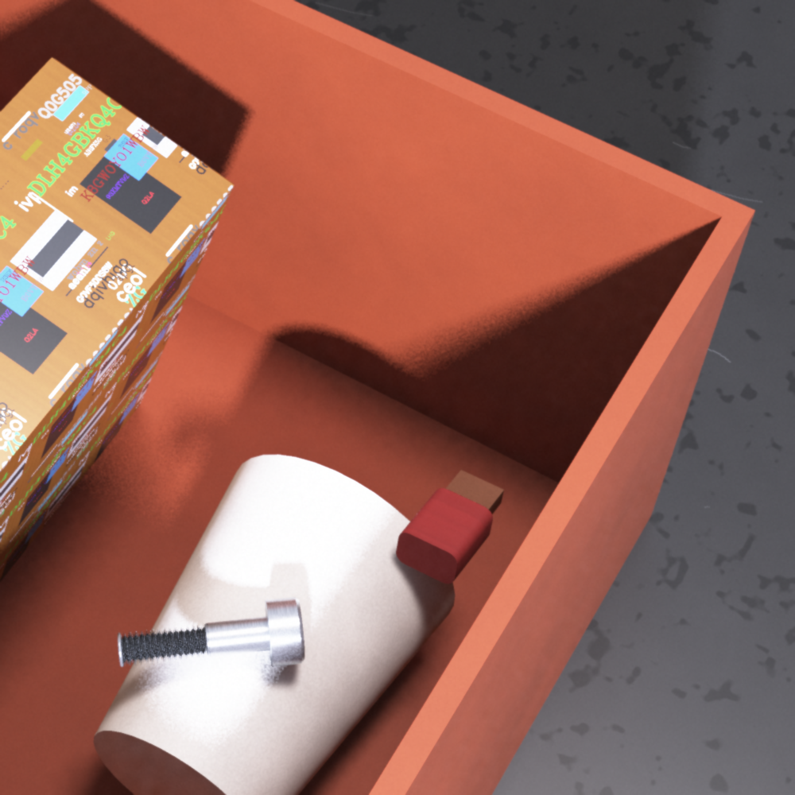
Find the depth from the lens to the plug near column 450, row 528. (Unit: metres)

I'd estimate 0.546m.

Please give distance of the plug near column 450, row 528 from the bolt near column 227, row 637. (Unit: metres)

I'd say 0.074m.

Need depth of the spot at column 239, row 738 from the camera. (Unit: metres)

Its depth is about 0.524m.

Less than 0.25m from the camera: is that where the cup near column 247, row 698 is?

no

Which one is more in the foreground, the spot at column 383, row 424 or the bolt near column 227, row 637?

The bolt near column 227, row 637 is nearer.

